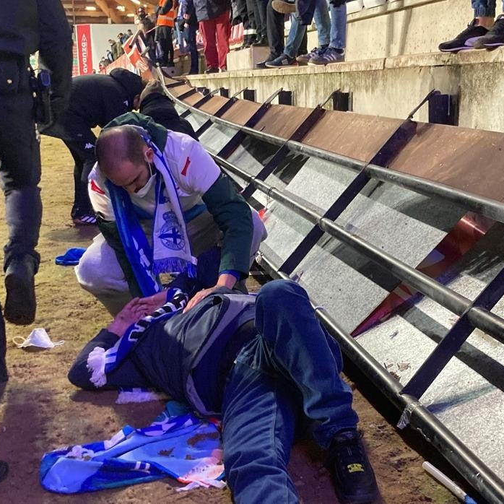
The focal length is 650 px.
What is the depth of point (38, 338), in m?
3.436
